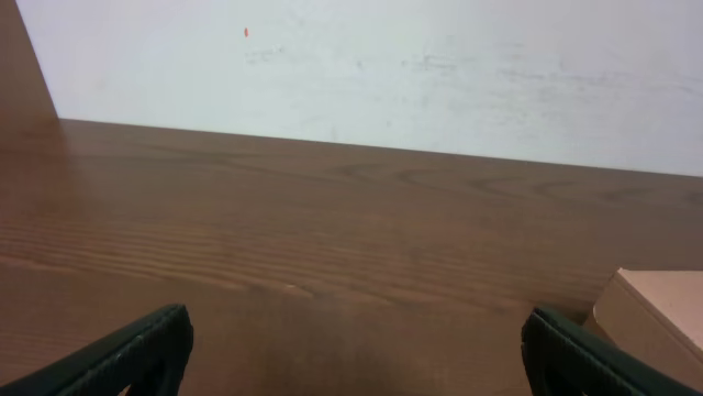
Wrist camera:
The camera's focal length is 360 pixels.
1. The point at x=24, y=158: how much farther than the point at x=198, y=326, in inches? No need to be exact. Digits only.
9
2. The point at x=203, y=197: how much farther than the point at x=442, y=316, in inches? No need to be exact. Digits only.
6
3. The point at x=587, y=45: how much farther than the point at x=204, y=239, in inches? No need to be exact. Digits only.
5
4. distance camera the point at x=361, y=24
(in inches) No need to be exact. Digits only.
21
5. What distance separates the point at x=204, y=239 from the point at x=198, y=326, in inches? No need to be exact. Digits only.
5
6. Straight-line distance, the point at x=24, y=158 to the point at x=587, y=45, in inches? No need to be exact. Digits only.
33
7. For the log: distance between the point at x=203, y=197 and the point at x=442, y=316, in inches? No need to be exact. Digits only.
13
